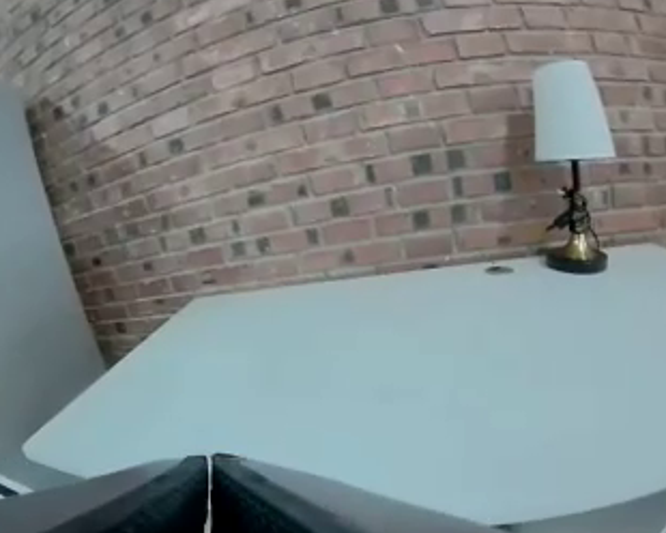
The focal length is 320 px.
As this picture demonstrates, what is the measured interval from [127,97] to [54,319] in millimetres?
639

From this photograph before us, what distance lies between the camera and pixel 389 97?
68.7 cm

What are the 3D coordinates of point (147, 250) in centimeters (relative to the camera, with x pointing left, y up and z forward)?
(49.7, 5.0, 77.8)

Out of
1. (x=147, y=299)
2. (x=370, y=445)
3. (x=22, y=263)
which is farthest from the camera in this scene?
(x=147, y=299)

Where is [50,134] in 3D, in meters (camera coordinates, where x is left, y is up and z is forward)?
(0.789, 0.421, 0.671)

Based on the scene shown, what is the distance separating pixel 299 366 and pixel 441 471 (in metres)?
0.241

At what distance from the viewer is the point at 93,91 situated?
0.649 metres

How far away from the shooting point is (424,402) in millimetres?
366

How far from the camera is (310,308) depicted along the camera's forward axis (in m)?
0.655

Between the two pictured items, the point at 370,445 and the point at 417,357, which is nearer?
the point at 370,445

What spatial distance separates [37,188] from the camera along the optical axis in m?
0.631

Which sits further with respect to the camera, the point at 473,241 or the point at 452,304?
the point at 473,241

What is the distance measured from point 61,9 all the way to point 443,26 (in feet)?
3.277

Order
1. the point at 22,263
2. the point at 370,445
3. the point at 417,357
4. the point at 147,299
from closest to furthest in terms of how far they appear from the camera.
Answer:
1. the point at 370,445
2. the point at 417,357
3. the point at 22,263
4. the point at 147,299

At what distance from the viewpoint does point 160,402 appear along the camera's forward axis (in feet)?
1.233

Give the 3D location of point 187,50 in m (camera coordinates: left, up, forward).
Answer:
(0.303, 0.525, 0.639)

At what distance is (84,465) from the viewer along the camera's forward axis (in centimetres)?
25.2

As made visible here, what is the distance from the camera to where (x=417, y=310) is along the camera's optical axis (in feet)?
1.944

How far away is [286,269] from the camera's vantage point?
790mm

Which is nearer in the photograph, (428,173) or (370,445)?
(370,445)

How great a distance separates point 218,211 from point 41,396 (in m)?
0.672

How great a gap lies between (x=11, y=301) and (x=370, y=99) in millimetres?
958

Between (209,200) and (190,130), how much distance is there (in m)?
0.181
